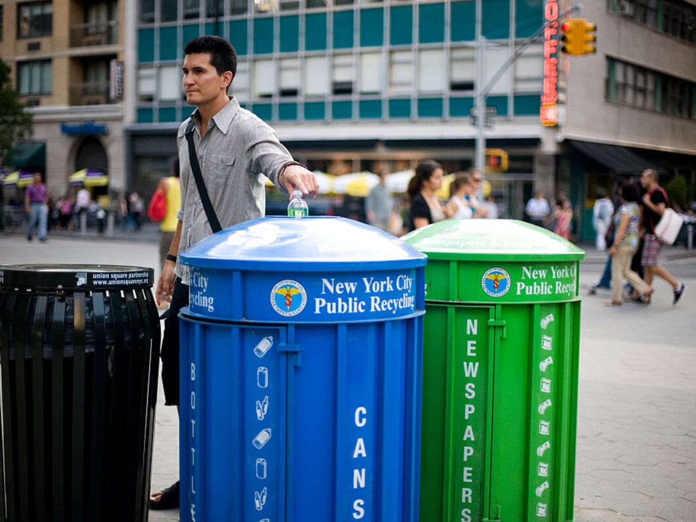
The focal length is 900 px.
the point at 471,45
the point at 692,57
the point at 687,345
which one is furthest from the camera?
the point at 692,57

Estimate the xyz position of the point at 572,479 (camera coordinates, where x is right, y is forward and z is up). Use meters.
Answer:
(0.94, 3.76, -0.91)

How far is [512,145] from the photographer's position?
32.6 meters

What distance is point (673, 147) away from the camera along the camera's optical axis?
1577 inches

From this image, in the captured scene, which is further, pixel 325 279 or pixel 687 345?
pixel 687 345

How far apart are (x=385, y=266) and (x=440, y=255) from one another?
72cm

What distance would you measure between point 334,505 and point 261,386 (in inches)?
17.5

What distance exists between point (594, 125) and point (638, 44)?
5009 millimetres

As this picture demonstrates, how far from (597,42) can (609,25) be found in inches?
50.7

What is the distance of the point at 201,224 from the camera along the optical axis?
4.03 m

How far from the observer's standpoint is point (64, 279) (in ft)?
10.2

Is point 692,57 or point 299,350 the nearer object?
point 299,350

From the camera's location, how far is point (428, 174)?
903 cm

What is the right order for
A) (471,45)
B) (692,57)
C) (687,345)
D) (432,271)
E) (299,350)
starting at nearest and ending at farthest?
1. (299,350)
2. (432,271)
3. (687,345)
4. (471,45)
5. (692,57)

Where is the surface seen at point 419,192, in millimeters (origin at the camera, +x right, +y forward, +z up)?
(730, 9163, 700)

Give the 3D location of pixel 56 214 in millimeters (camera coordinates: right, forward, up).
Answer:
(-11980, 36870, 1916)

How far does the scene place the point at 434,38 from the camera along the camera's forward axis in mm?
33778

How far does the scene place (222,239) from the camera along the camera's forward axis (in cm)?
302

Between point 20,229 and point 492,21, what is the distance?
19.9 m

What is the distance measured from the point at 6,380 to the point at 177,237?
1428mm

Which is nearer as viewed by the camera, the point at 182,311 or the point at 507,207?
the point at 182,311

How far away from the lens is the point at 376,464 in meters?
2.91

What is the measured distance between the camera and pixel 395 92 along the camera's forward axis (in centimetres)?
3439
